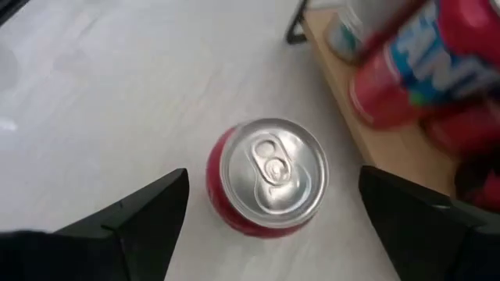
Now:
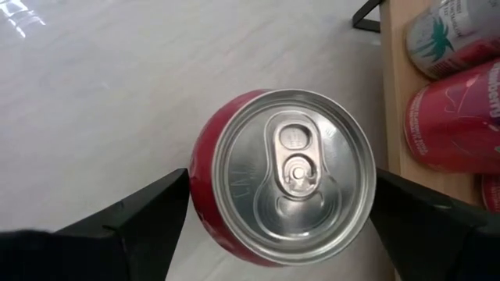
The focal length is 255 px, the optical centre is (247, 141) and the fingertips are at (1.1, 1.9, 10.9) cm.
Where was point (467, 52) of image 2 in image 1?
[369, 41]
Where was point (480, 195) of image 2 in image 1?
[429, 136]
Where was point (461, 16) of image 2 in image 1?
[354, 19]
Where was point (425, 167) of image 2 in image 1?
[379, 130]
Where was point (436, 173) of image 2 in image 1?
[391, 133]
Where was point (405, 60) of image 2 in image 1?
[334, 57]
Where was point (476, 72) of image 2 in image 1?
[377, 54]
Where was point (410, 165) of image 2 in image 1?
[368, 132]
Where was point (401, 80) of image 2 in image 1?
[337, 73]
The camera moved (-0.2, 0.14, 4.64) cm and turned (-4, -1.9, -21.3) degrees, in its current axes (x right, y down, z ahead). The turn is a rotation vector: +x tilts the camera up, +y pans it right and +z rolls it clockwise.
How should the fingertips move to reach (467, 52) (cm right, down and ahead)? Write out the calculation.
In image 1: (369, 41)
Lens distortion: small
Without the rotation = (369, 41) rotated by (4, 1.9, 21.3) degrees = (415, 74)
Parallax in x = 415 - 467 = -52 px
Pixels from centre = 415 - 247 = 168 px
Depth = (focal length × move right - pixels from centre × move ahead) / parallax = (255 × (-0.2) - 168 × 4.64) / (-52) = (-51 - 779.52) / (-52) = -830.52 / (-52) = 16.0 cm
Right of the camera ≈ 14.0 cm
Down from the camera ≈ -5.7 cm
Offset = (right, down, depth) - fingertips = (14.0, -5.7, 16.0) - (1.1, 1.9, 10.9) = (12.9, -7.6, 5.1) cm
Would closing now pinch that exact spot? no
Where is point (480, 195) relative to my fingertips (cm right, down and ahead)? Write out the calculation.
In image 1: (429, 136)
Lens distortion: small
Without the rotation = (429, 136) rotated by (4, 1.9, 21.3) degrees = (433, 188)
Parallax in x = 433 - 480 = -47 px
Pixels from centre = 433 - 247 = 186 px
Depth = (focal length × move right - pixels from centre × move ahead) / parallax = (255 × (-0.2) - 186 × 4.64) / (-47) = (-51 - 863.04) / (-47) = -914.04 / (-47) = 19.4 cm
Right of the camera ≈ 18.0 cm
Down from the camera ≈ 4.1 cm
Offset = (right, down, depth) - fingertips = (18.0, 4.1, 19.4) - (1.1, 1.9, 10.9) = (16.9, 2.2, 8.5) cm
Would closing now pinch that exact spot? no
